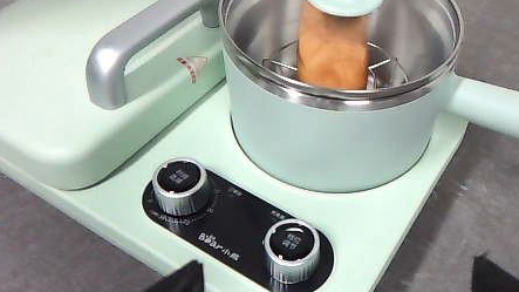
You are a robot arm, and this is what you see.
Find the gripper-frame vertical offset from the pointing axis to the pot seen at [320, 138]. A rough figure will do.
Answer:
down: 0.04 m
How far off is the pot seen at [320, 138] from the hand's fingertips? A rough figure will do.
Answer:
0.20 m
